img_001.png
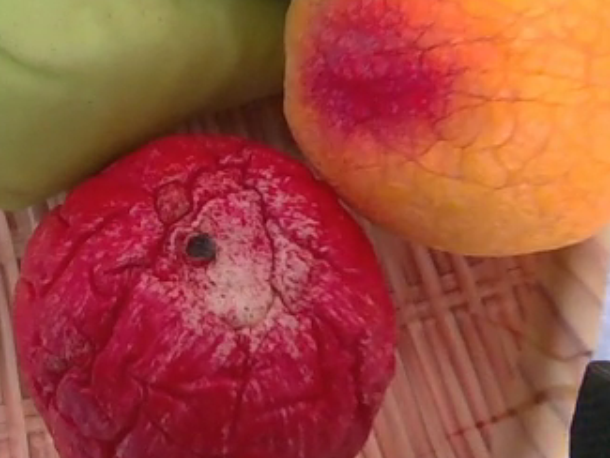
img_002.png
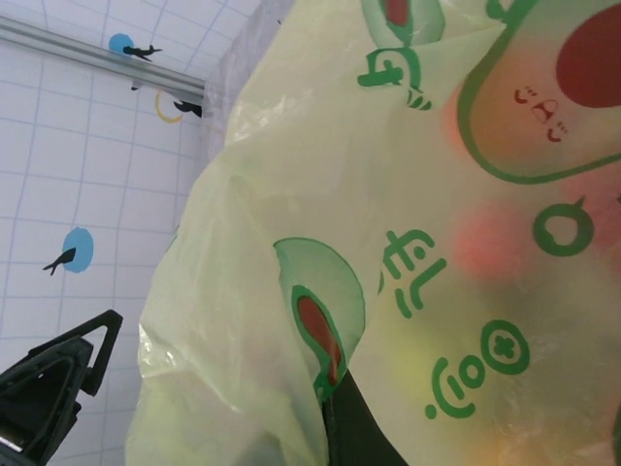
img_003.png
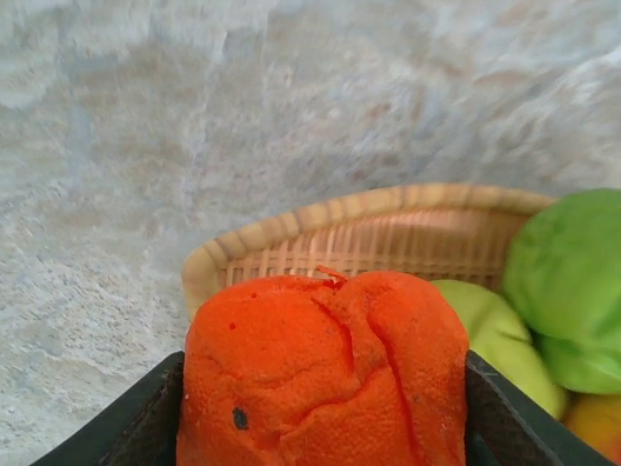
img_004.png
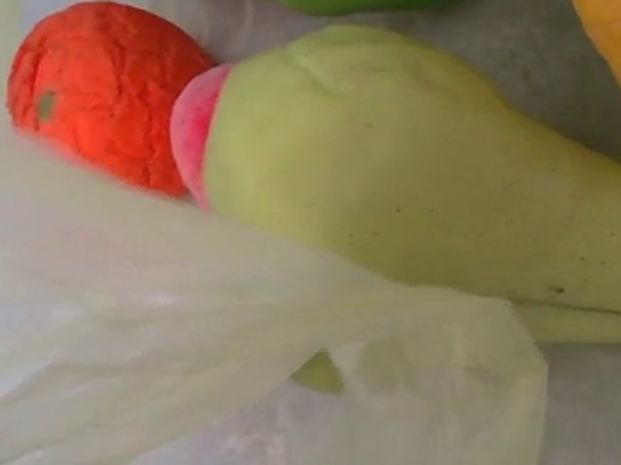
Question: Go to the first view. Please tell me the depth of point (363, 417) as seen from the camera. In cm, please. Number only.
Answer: 11.4

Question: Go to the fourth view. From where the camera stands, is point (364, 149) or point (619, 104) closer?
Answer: point (364, 149)

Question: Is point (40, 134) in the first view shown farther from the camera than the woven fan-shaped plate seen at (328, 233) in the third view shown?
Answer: no

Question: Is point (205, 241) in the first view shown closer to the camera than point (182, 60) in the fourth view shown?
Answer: yes

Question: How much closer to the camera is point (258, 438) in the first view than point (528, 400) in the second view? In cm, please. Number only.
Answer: 7.5

